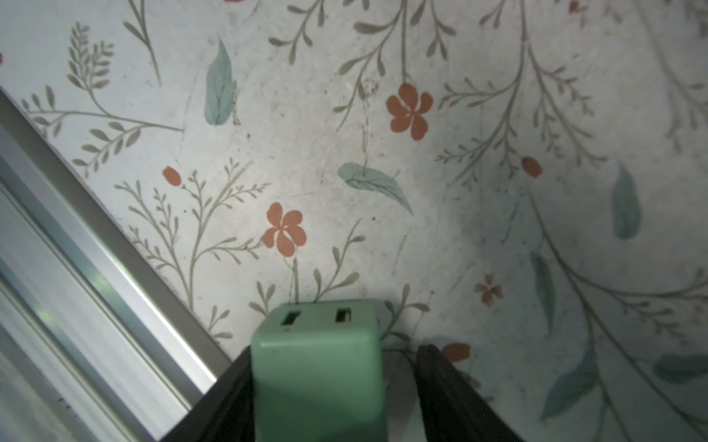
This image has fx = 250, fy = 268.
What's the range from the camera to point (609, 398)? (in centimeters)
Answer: 9.4 cm
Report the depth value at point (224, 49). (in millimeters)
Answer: 97 mm
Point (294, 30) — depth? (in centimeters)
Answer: 9.5 cm
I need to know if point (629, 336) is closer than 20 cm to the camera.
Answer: Yep
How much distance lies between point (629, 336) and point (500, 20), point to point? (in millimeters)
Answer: 119 mm
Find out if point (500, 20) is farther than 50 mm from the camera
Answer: Yep
